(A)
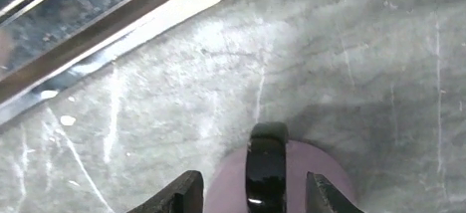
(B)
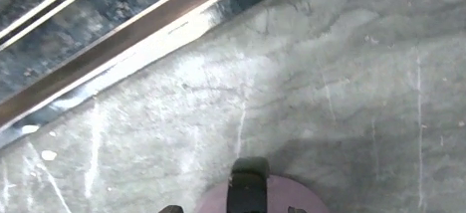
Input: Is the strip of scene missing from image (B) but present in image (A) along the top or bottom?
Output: bottom
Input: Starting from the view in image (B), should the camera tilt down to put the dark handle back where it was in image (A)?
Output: yes
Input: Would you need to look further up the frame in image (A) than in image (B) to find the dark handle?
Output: yes
